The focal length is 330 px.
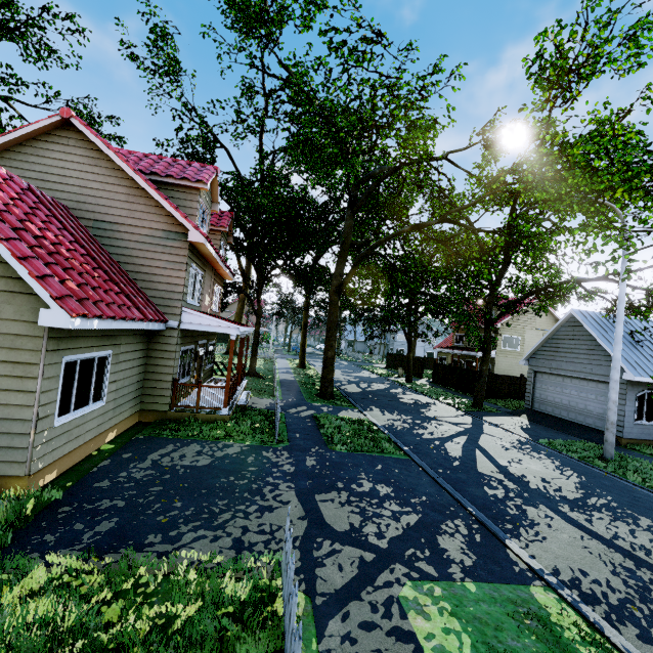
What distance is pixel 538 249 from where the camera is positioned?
13.5m

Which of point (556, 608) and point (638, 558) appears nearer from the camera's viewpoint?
point (556, 608)

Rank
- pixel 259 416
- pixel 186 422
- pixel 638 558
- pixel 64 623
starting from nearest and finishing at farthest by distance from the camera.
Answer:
pixel 64 623, pixel 638 558, pixel 186 422, pixel 259 416

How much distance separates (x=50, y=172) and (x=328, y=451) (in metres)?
12.5

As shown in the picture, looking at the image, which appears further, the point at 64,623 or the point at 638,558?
the point at 638,558

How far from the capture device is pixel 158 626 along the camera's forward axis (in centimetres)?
350

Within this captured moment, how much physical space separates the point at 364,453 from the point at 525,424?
12.2 metres

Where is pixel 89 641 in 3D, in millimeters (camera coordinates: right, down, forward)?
(-2328, 3094, 3218)

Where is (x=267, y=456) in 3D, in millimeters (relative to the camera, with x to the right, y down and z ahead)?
(-1634, 3631, 9100)

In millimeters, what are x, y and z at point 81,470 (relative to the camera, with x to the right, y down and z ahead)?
(-5565, 3269, 7437)

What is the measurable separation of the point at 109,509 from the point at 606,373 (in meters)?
20.6

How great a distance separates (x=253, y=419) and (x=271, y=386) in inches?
330

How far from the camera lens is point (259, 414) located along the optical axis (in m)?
13.3

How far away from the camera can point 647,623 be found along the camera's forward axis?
4821 millimetres

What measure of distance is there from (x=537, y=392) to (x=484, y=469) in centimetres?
1280

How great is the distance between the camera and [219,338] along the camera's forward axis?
192 feet

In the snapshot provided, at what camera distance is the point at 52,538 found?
484 cm

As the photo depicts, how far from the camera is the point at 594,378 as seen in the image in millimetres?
16840

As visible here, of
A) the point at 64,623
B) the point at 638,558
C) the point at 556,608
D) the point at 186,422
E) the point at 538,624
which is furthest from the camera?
the point at 186,422

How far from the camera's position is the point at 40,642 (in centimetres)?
320

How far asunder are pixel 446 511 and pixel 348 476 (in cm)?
243

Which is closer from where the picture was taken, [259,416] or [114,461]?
[114,461]

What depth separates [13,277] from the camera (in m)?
5.89
